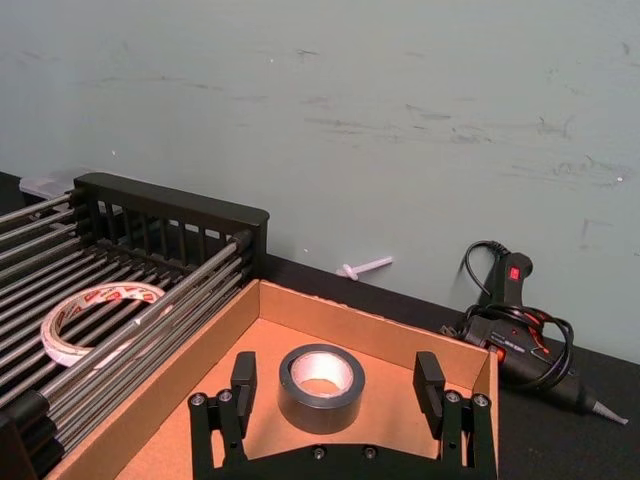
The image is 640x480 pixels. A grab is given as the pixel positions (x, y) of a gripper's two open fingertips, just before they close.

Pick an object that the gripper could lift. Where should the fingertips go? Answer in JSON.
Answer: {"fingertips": [[264, 386], [377, 399]]}

